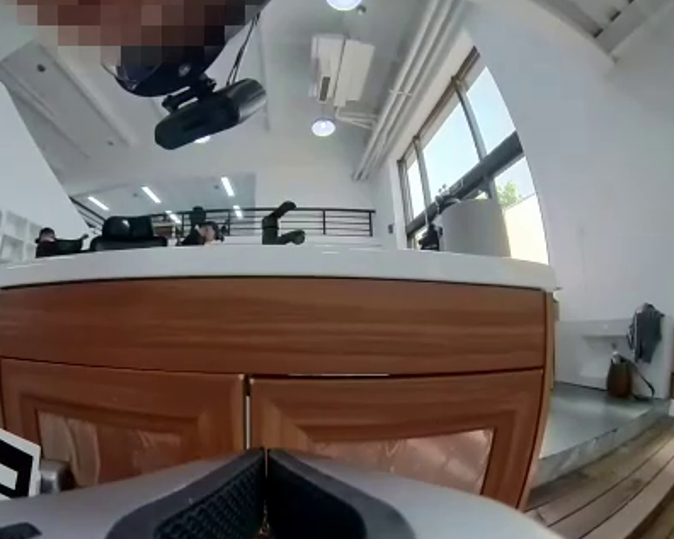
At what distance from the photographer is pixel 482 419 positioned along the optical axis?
0.709 ft

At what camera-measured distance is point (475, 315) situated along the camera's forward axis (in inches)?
9.08

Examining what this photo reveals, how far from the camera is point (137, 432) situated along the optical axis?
15.1cm

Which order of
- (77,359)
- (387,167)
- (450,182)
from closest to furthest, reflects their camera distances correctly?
(77,359), (450,182), (387,167)

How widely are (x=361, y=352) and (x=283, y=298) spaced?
0.253 feet

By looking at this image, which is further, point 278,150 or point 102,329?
point 278,150

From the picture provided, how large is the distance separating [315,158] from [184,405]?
8.09m

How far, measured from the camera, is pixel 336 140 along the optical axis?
25.227 feet

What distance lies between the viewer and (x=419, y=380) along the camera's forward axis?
20.9cm

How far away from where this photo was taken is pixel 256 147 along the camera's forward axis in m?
7.08

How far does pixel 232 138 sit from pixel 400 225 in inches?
206.34

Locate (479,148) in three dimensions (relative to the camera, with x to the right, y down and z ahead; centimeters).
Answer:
(225.6, -190.0, 393.0)

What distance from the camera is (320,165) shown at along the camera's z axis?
753.9cm

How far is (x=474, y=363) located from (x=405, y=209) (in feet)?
21.96

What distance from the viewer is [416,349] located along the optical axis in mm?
213

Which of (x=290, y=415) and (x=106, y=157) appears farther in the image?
(x=106, y=157)

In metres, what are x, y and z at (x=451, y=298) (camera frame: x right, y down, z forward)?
(0.102, 0.023, 0.229)

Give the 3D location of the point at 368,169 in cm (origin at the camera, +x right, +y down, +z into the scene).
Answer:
(95.6, -286.2, 753.0)

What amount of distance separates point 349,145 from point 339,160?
62.1 centimetres

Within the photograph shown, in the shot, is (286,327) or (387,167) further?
(387,167)

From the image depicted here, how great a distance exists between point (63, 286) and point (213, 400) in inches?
7.51

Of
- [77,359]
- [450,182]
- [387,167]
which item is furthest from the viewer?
[387,167]

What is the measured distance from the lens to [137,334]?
169 millimetres
